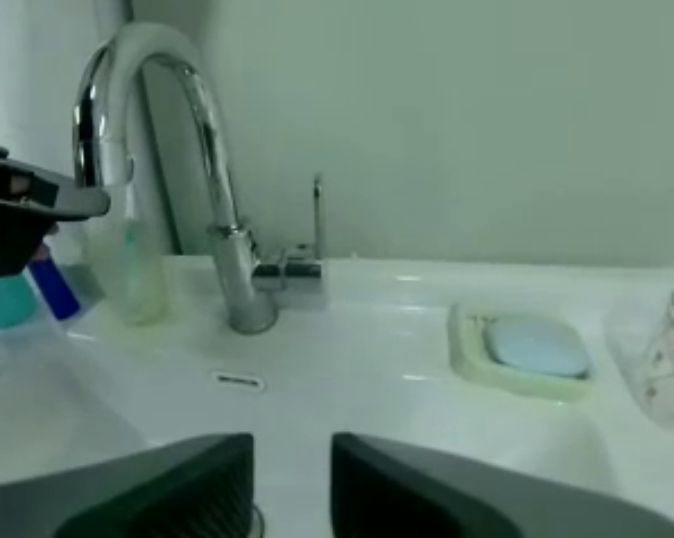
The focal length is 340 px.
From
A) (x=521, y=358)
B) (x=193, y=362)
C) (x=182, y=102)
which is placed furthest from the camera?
(x=182, y=102)

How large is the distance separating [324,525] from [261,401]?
0.453 ft

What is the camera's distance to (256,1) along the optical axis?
35.3 centimetres

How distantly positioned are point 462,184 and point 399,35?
19.7 cm

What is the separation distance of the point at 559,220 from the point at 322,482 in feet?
1.40

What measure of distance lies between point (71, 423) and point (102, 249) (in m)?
0.19

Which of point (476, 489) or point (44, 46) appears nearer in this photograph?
point (476, 489)

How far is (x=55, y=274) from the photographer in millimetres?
343

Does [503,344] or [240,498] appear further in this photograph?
[503,344]

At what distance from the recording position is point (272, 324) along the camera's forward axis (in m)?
0.33

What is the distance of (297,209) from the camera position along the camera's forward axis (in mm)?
483

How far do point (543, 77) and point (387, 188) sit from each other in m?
0.23

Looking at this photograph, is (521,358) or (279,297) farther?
(279,297)

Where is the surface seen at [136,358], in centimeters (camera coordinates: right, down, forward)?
(-20.4, 9.4, 30.8)

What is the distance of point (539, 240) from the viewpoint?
0.44 metres

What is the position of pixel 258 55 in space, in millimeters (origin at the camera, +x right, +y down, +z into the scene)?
(-94, -276, 388)

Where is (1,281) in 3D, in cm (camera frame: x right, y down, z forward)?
(-45.1, 1.9, 33.2)

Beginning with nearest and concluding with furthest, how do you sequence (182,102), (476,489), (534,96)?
(476,489) < (534,96) < (182,102)

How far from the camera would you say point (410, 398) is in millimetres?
269

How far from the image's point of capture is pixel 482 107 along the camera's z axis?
14.82 inches

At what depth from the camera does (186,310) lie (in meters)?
0.35

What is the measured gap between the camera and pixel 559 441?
0.22m

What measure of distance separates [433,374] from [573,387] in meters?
0.11
